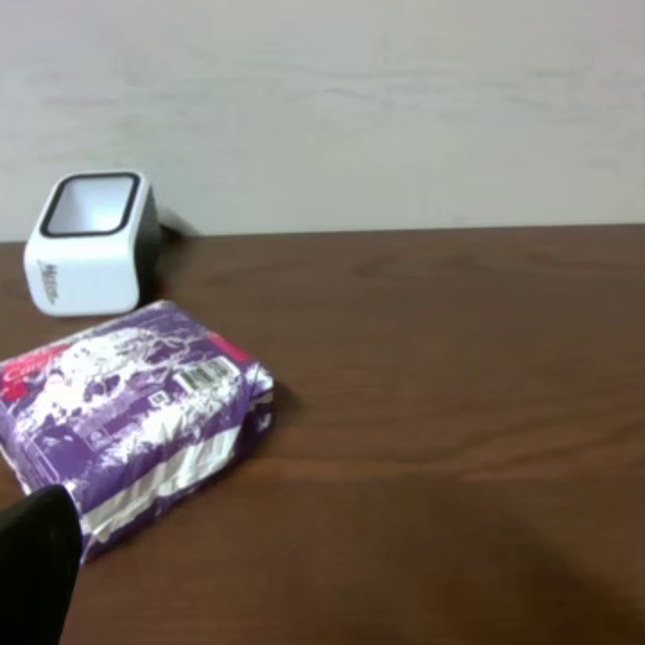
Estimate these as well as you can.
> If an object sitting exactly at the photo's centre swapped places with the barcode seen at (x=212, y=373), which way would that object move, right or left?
left
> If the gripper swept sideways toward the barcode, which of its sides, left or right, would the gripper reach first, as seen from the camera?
right
